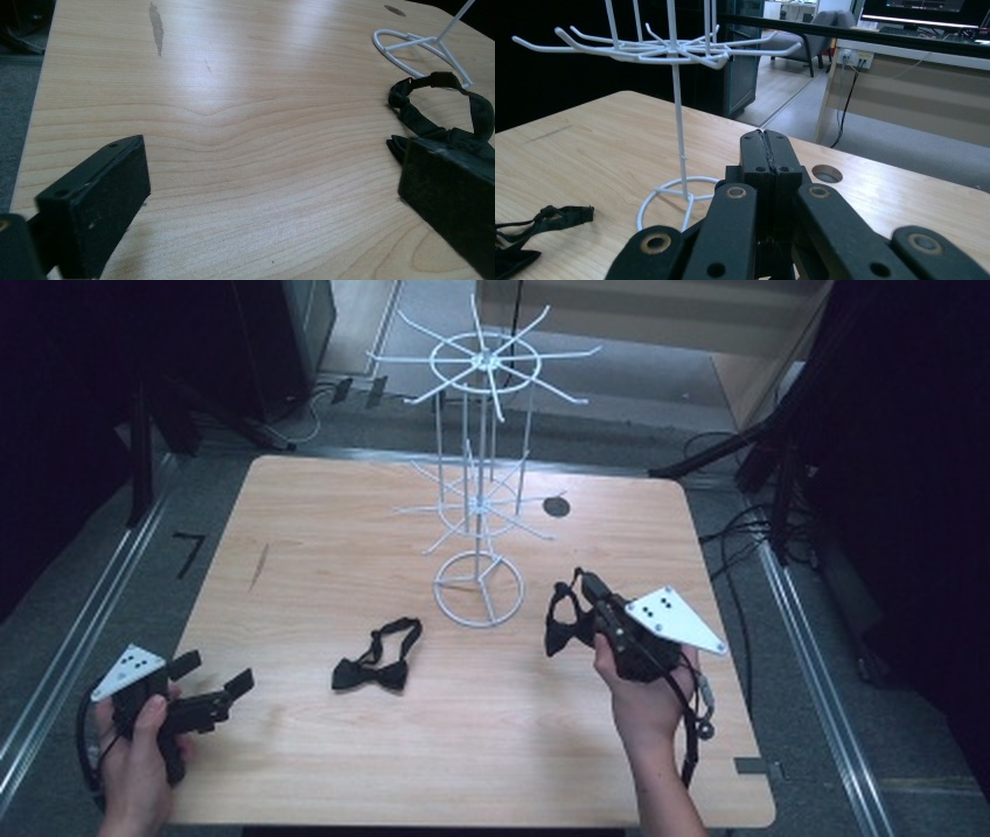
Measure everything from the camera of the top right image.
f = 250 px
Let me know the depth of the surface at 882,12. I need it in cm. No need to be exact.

145

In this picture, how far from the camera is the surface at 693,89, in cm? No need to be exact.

144

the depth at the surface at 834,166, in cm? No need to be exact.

43

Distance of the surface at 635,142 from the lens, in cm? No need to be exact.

45

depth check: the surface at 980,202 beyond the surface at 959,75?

nope

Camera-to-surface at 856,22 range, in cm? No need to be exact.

318

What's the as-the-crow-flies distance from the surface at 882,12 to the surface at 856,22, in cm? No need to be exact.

198

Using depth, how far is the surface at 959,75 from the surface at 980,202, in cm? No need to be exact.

106

